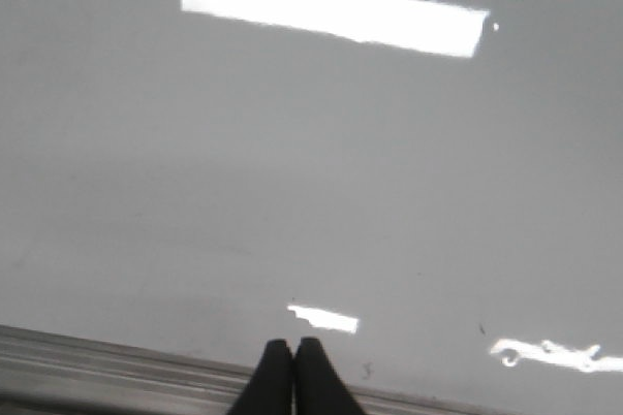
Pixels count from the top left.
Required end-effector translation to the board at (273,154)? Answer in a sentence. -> I'd say 0.7 centimeters to the left, 3.9 centimeters up and 6.3 centimeters forward.
